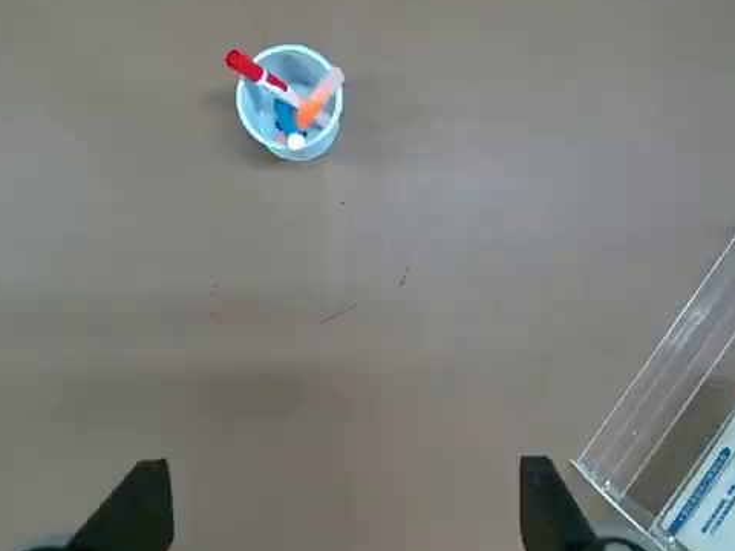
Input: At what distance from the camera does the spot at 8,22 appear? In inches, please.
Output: 23.4 in
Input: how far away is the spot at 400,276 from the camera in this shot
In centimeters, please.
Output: 61.2 cm
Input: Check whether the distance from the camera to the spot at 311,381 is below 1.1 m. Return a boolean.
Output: True
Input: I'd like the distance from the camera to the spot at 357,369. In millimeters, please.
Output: 617 mm
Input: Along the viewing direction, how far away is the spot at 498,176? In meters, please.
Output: 0.607 m
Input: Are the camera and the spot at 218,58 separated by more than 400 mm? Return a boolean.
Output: True
